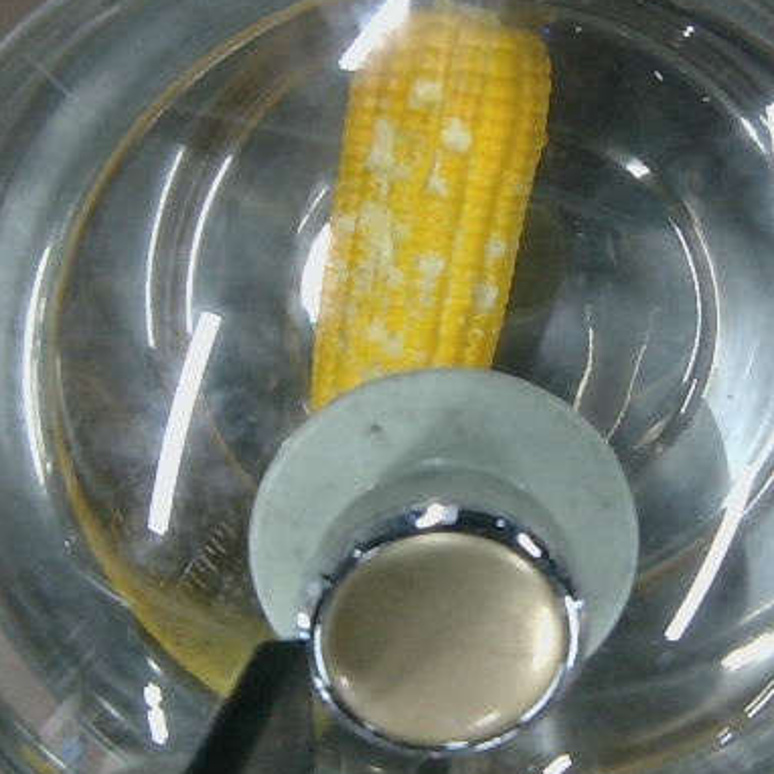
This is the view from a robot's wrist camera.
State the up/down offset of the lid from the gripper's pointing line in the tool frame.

5.3 cm up

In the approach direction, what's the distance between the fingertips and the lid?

11.1 cm

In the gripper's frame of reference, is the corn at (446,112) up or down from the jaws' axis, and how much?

9.8 cm up

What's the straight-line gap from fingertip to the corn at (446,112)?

12.7 cm

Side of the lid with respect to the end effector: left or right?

Right

